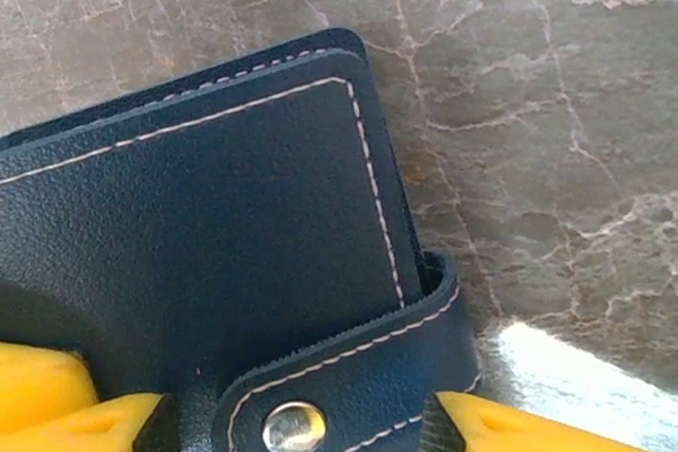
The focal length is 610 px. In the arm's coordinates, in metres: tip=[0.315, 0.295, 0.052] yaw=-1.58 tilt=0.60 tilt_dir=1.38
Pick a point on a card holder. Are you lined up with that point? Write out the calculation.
Card holder: at (167, 228)
Where the gripper would land if it went straight down: (299, 419)
Offset right in the image: about -0.016 m
Offset up in the image: about 0.031 m
Image right, in the arm's axes = (cos(yaw), sin(yaw)) = (cos(-1.58), sin(-1.58)) = (-0.009, -1.000)
Image up, in the arm's axes = (-sin(yaw), cos(yaw)) = (1.000, -0.009)
Move = offset right * image right + offset up * image up = -0.016 * (-0.009, -1.000) + 0.031 * (1.000, -0.009) = (0.031, 0.016) m
Goal = tip + move = (0.315, 0.295) + (0.031, 0.016) = (0.346, 0.311) m
Distance to move = sqrt(0.031^2 + 0.016^2) = 0.035 m
Lined up (within 0.02 m)? 0.035 >= 0.02, so no
